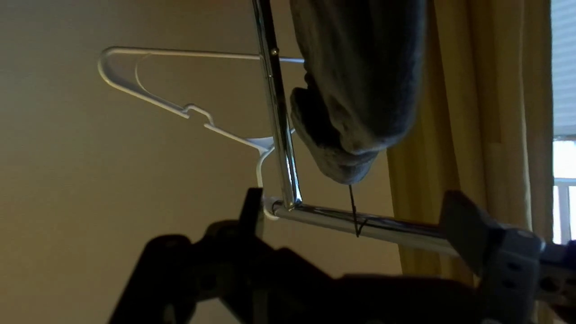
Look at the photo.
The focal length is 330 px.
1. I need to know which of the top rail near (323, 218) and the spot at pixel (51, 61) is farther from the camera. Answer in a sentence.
Between the top rail near (323, 218) and the spot at pixel (51, 61), the object deeper in the scene is the spot at pixel (51, 61).
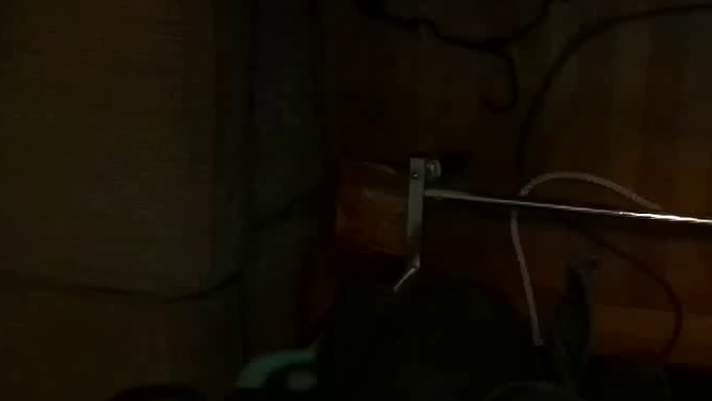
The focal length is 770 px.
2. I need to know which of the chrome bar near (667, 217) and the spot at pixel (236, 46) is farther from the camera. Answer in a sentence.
Between the chrome bar near (667, 217) and the spot at pixel (236, 46), the object deeper in the scene is the chrome bar near (667, 217).
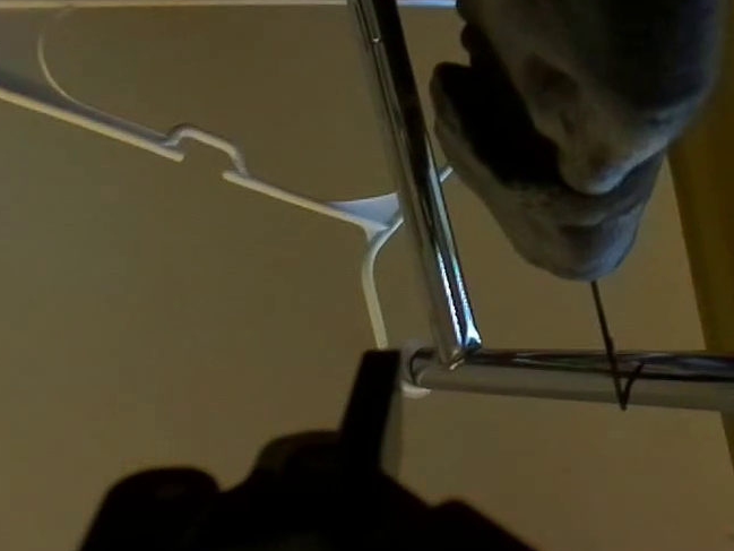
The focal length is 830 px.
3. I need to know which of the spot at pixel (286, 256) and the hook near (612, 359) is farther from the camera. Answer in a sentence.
Between the spot at pixel (286, 256) and the hook near (612, 359), the object deeper in the scene is the spot at pixel (286, 256).
